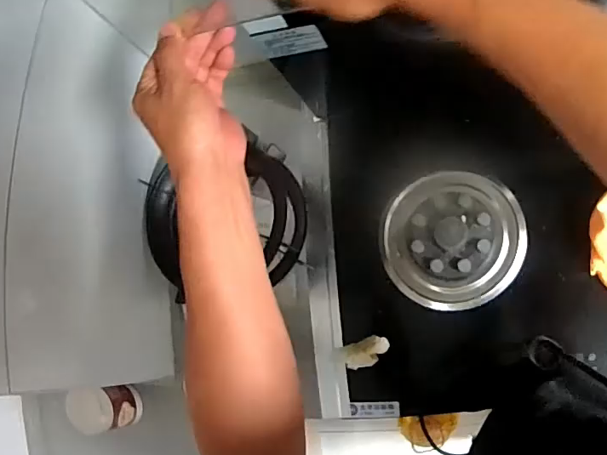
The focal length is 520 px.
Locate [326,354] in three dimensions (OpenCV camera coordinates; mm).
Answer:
(30, 200, 809)

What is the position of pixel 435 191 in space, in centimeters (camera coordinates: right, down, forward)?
(19.0, -5.1, 73.6)

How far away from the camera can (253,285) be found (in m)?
0.402

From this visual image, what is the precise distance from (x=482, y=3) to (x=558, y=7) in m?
0.043

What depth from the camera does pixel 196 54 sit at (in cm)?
41.8

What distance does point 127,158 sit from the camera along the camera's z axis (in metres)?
0.780

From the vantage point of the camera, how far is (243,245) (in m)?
0.401

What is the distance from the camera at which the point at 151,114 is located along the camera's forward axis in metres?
0.388

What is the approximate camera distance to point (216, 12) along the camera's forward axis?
0.404 m

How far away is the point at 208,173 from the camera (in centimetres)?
38.9

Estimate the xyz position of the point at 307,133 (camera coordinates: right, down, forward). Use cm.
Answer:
(0.5, -15.8, 87.5)

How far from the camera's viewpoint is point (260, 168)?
0.795 m

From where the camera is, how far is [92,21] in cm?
66.7
